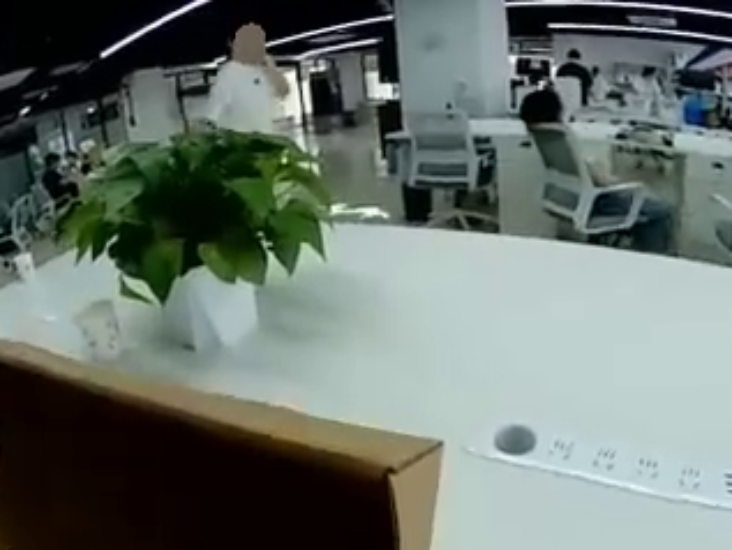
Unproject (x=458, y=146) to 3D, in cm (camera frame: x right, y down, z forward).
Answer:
(60.7, -87.8, 319.2)

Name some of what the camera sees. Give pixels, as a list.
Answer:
- raised lid (176, 502)

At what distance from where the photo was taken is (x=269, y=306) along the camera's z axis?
2.586 feet

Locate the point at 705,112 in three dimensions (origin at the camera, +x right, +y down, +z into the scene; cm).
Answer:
(353.9, -191.1, 412.4)

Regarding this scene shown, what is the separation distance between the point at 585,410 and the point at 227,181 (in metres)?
0.484

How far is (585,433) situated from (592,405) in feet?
0.152

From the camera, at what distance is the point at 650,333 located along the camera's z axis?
22.18 inches

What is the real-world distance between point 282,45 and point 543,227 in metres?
4.376

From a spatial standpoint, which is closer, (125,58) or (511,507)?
(511,507)

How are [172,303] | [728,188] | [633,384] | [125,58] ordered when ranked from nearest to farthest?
1. [633,384]
2. [172,303]
3. [728,188]
4. [125,58]

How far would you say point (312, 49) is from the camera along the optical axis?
5.632 metres

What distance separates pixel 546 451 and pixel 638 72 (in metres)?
6.095

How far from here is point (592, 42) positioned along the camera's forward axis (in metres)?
5.166

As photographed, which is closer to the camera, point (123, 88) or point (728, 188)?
point (728, 188)

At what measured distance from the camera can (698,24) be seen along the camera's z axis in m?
4.297

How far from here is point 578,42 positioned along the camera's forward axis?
17.200ft

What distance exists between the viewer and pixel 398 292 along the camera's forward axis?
0.772m

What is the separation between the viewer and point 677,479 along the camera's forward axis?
1.092 ft
